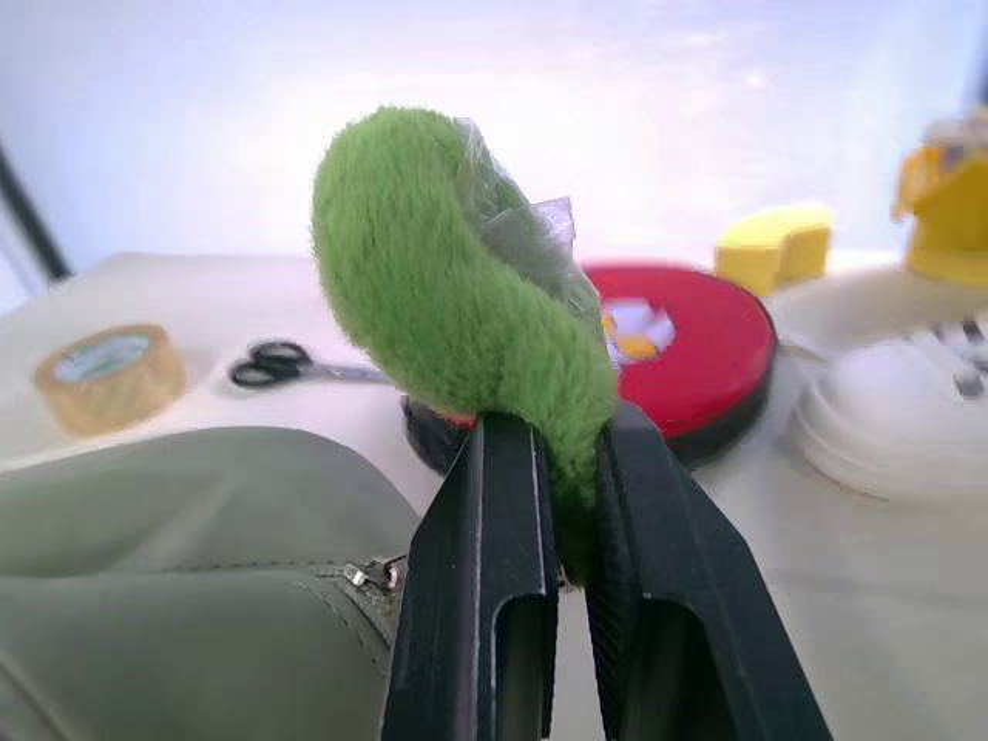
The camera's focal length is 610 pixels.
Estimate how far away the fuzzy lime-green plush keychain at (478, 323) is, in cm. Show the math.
True size ≈ 5.8 cm
Edge pixels: (338, 134), (595, 480)
Size in pixels = √((595 − 338)² + (480 − 134)²) = 431 px
Distance = focal length × true size ÷ size in pixels = 610 × 5.8 ÷ 431 = 8.2 cm
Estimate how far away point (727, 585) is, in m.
0.061
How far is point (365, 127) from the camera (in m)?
0.083
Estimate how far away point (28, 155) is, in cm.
80.5
